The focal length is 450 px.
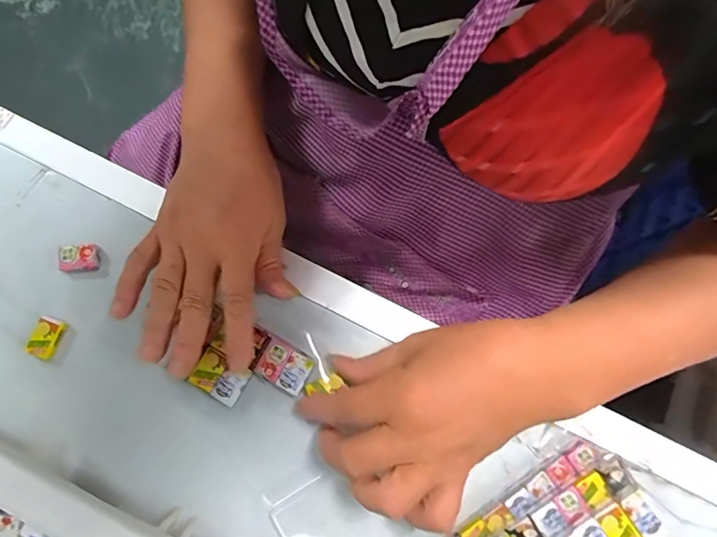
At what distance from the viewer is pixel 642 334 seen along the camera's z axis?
26.2 cm

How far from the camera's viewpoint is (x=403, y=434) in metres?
0.237

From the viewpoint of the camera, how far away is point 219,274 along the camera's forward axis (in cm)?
27.3

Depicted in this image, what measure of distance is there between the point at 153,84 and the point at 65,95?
0.731 feet

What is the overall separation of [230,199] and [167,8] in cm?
115.8

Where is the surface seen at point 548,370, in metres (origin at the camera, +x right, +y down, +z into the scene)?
(0.099, 0.053, 0.247)

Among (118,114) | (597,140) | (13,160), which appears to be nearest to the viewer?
(597,140)

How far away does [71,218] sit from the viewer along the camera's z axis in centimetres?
31.0

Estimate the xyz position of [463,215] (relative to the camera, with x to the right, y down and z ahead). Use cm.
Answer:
(7.2, -3.7, 32.0)

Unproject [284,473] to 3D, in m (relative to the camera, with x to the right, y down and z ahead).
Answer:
(-0.047, 0.130, 0.284)

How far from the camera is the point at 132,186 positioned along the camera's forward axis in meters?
0.334

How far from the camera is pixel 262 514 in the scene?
0.277 metres

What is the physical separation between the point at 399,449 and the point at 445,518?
4.8cm

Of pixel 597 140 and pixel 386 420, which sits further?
pixel 386 420

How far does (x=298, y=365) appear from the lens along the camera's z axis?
29.1 centimetres

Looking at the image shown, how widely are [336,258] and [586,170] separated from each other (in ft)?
0.659

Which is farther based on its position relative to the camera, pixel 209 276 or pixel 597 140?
pixel 209 276

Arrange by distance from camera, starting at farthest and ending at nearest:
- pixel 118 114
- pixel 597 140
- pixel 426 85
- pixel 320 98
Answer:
pixel 118 114, pixel 320 98, pixel 426 85, pixel 597 140

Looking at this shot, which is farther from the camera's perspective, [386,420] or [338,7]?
[386,420]

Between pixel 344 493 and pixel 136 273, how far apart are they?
189 mm

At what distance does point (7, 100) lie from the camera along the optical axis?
1.073 meters

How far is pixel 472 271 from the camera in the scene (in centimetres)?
33.6

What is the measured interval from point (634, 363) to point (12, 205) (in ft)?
1.359
